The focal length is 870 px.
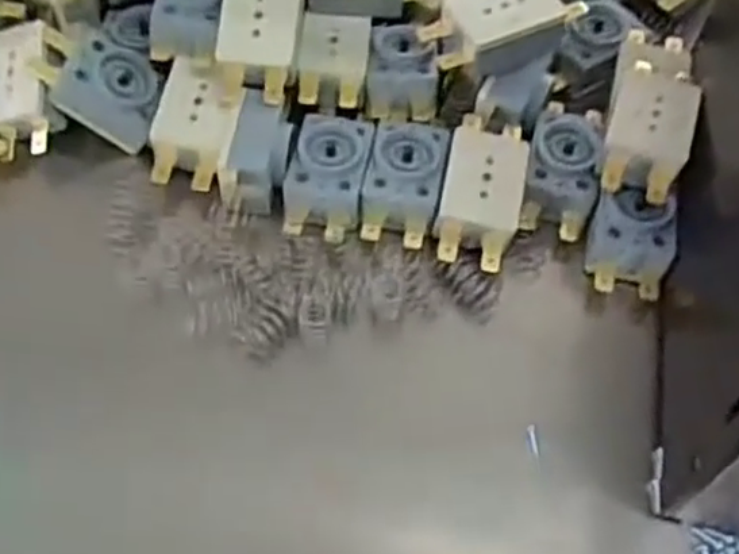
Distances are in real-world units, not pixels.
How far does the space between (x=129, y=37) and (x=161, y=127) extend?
0.166 ft

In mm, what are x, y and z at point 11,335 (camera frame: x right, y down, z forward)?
(-147, 24, 356)

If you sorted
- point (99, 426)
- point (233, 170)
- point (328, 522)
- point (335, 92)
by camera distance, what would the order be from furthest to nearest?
point (328, 522)
point (99, 426)
point (335, 92)
point (233, 170)

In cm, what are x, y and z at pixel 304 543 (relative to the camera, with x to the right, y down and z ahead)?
(-3.3, 13.4, 43.6)

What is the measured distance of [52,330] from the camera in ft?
1.211

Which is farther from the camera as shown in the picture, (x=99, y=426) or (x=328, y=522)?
(x=328, y=522)

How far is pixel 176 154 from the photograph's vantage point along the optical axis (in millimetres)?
309

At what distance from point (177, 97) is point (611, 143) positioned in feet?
0.498

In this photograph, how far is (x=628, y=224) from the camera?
292 mm

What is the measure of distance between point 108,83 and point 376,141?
98 mm

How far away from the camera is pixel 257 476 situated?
0.431 meters

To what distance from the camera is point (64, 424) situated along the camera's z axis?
37.7 centimetres

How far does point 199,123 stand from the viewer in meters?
0.308

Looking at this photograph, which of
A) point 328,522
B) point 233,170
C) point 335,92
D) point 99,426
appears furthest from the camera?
point 328,522

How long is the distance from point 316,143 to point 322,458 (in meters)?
0.199

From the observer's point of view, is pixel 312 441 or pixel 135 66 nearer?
pixel 135 66

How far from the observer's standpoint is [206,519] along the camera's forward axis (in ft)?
1.367

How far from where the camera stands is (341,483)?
44.7 centimetres

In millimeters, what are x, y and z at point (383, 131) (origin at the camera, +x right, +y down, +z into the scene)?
(5, -52, 312)

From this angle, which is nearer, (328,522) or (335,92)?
(335,92)

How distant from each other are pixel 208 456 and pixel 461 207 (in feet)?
0.653

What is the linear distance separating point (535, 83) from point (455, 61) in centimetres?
3.5

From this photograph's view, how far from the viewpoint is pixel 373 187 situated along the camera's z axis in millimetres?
299
